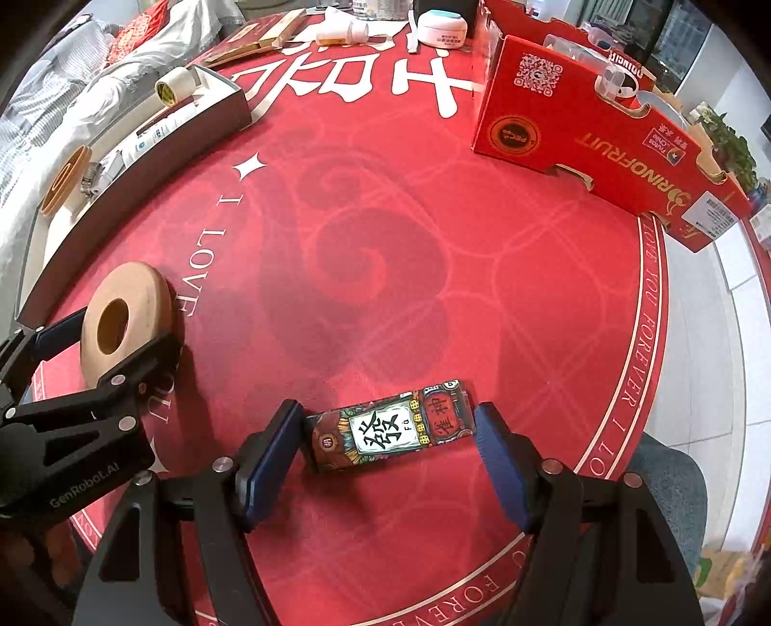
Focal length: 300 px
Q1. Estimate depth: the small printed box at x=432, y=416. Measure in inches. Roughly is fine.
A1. Roughly 4 in.

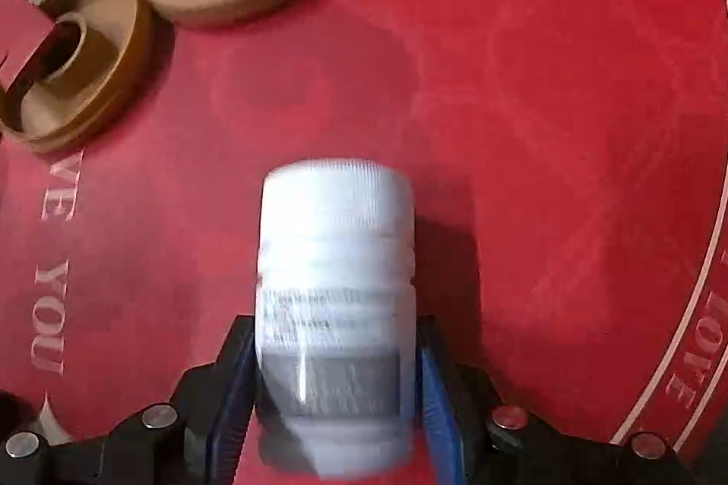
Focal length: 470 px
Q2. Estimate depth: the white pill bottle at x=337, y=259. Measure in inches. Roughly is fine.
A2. Roughly 4 in.

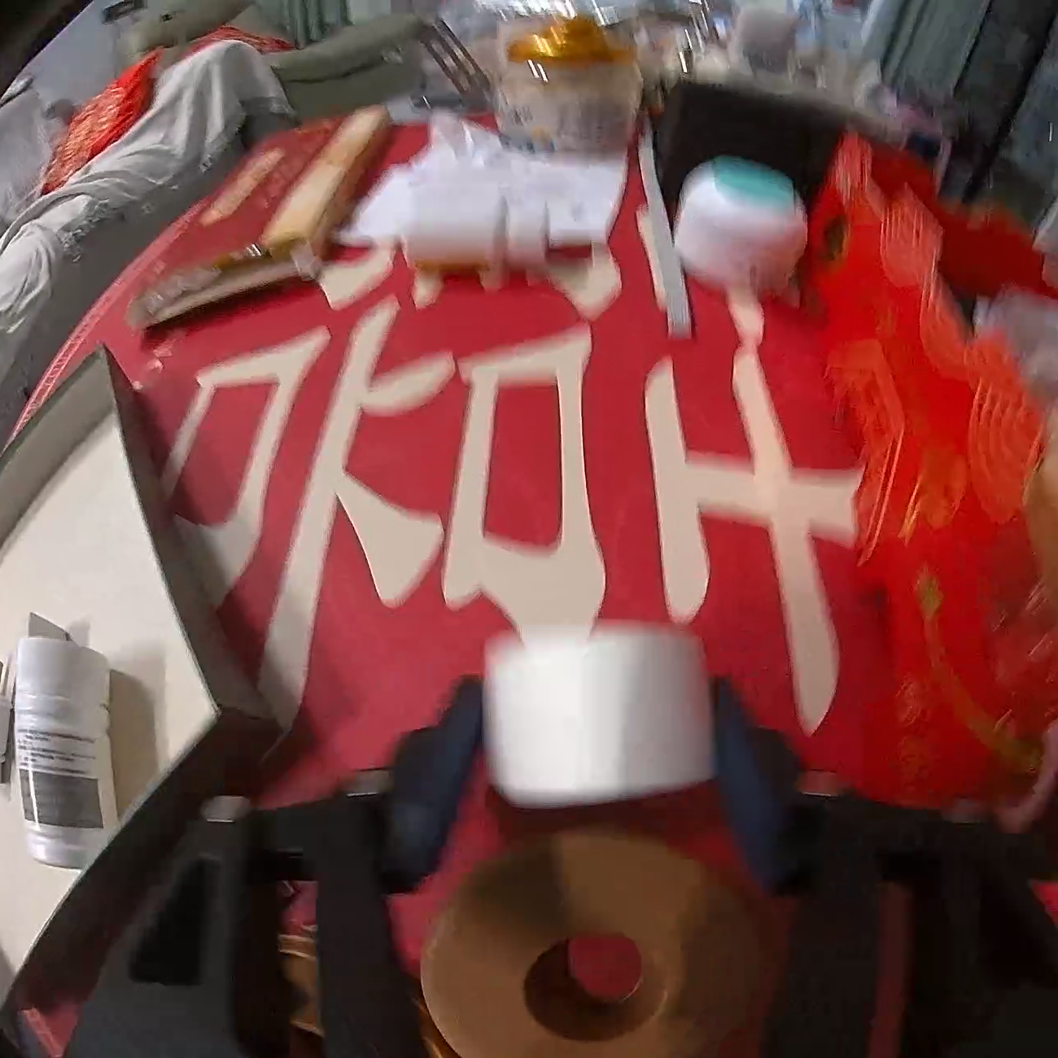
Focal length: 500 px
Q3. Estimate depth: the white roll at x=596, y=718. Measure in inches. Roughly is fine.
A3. Roughly 3 in.

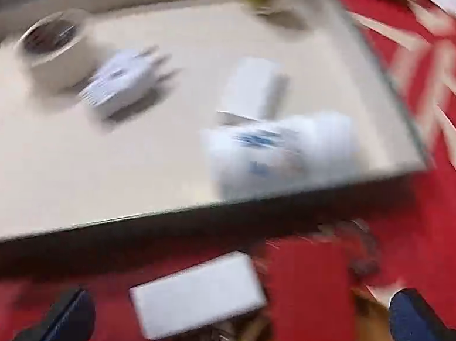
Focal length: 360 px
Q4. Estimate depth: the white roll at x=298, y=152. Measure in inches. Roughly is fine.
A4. Roughly 6 in.

